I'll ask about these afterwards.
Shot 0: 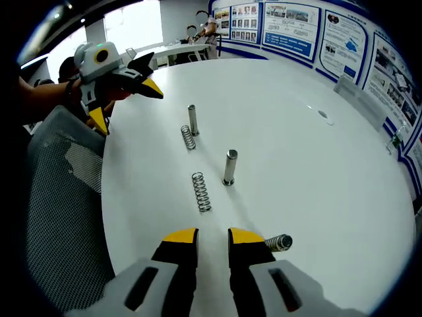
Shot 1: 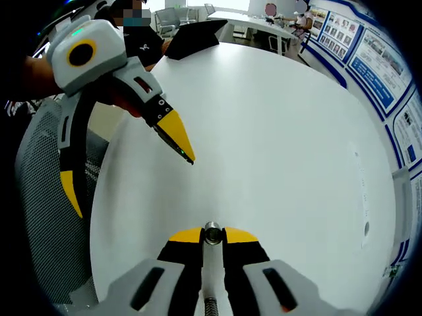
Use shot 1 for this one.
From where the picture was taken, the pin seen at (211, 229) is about 4.4in away.
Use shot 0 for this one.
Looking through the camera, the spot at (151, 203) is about 6.6in away.
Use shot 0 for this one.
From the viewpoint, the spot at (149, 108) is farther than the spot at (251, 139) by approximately 3.0in.
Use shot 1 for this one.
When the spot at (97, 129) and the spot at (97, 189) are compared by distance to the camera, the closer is the spot at (97, 189).
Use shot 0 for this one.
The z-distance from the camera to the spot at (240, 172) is 7.8in.
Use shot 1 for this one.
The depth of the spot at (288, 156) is 8.2in.
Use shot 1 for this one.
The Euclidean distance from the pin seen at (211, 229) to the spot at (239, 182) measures 3.5in.
